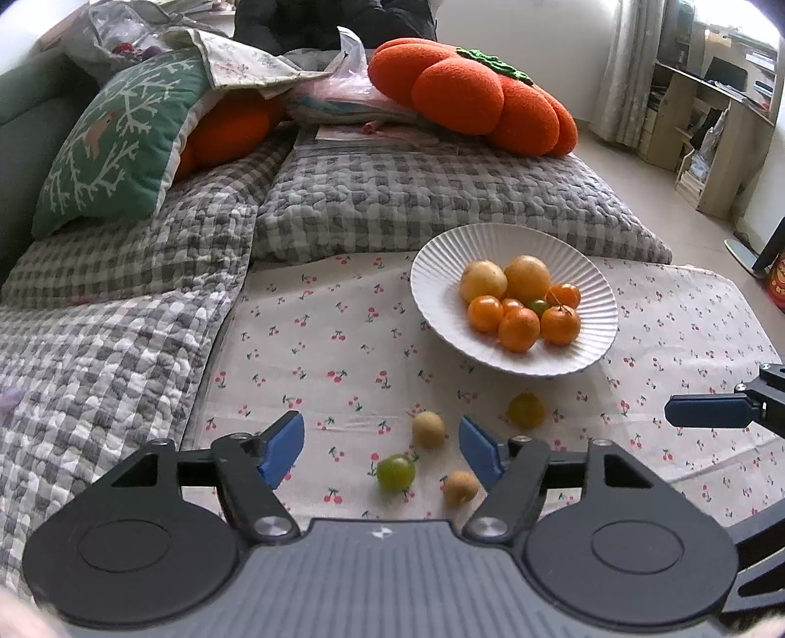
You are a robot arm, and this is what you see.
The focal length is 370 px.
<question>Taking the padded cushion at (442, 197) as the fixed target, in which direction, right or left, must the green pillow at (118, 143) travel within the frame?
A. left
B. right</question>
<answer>B</answer>
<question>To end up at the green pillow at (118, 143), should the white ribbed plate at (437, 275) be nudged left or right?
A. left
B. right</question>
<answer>A</answer>
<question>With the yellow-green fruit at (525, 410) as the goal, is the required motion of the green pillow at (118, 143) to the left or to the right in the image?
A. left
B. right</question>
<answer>B</answer>
